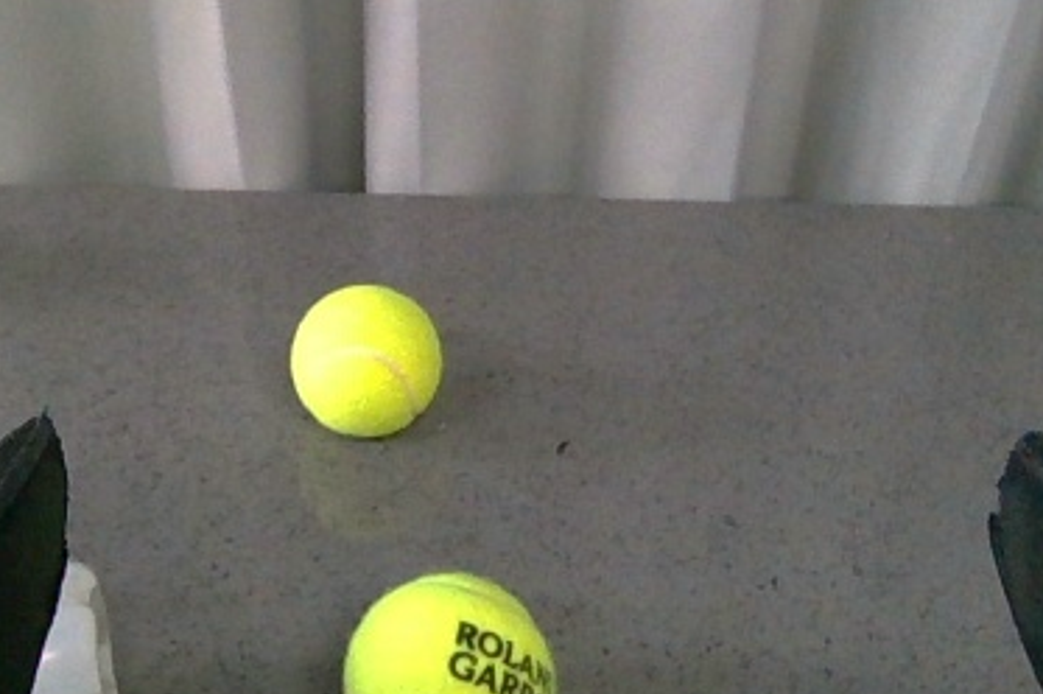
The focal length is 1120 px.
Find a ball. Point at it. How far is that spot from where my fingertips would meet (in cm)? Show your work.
Where the fingertips would meet: pixel (508, 457), depth ~ 10.0 cm
Ball: pixel (448, 661), depth ~ 33.5 cm
Forward = object depth - fingertip depth = 33.5 - 10.0 = 23.5 cm
Right of the fingertips ~ 0.1 cm
Down from the fingertips ~ 11.5 cm
Straight-line distance = sqrt(forward**2 + right**2 + down**2) = sqrt(23.5**2 + 0.1**2 + 11.5**2) = 26.2 cm
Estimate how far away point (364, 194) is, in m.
0.713
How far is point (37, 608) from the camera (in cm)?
9.3
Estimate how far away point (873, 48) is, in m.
0.687
